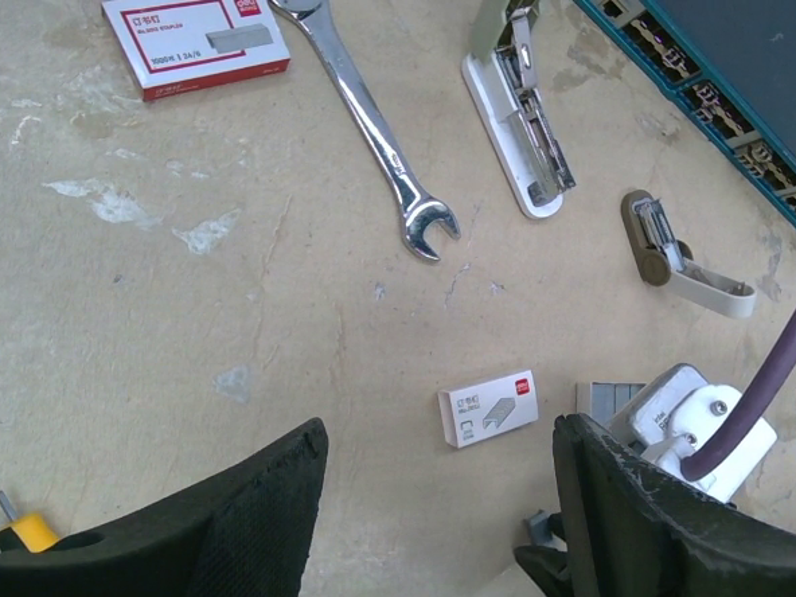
- How far ahead of the fingertips, along the approach axis, is the wrench near [347, 81]? (in centimeters) Return JSON.
- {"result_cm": 21.4}
- Is the small white staple box near [494, 406] left or right of the gripper, and by how much? (in centimeters) Return JSON. Count right as positive.
- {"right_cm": 1.5}
- hand lined up w/ the wrench near [347, 81] to within 3.4 centimetres? Return JSON.
- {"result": false}
- I need the approach-axis distance from the fingertips to the small white staple box near [494, 406]. (in centimeters) Return JSON.
- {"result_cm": 10.2}
